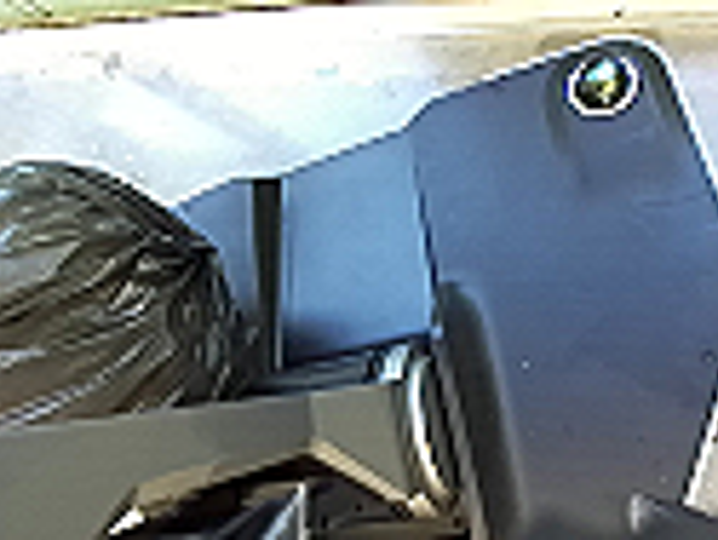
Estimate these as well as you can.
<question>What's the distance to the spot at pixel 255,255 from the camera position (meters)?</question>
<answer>0.562 m</answer>
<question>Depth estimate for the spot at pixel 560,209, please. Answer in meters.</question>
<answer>0.420 m</answer>
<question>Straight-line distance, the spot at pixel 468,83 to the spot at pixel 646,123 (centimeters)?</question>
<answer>40.1 cm</answer>
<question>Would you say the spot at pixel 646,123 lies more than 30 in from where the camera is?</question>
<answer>no</answer>
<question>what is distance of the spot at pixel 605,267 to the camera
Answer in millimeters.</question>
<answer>396 mm</answer>
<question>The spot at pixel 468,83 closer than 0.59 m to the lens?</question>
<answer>no</answer>
